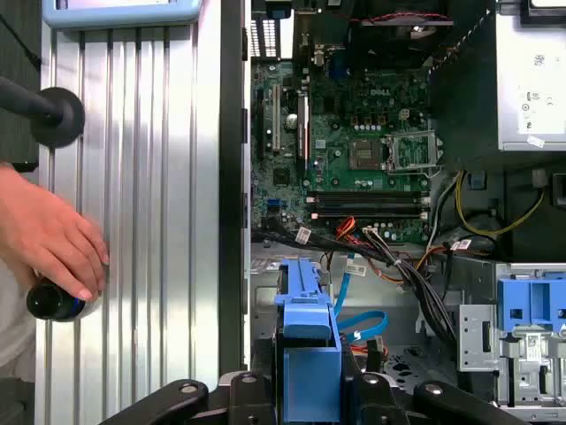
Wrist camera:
So how far away from us is the spot at (245, 238) in this picture?
1) 62.5cm
2) 31.5cm
3) 15.9cm
2
So how far away from us is the spot at (46, 382) in this picture?
1) 47.8cm
2) 28.5cm
3) 16.9cm
4) 80.4cm
1
So how far away from us is the spot at (88, 137) in this picture?
1) 48.7cm
2) 99.6cm
1
So how far away from us is the spot at (455, 174) in this picture?
1) 28.0cm
2) 78.1cm
3) 46.7cm
4) 130.4cm
3
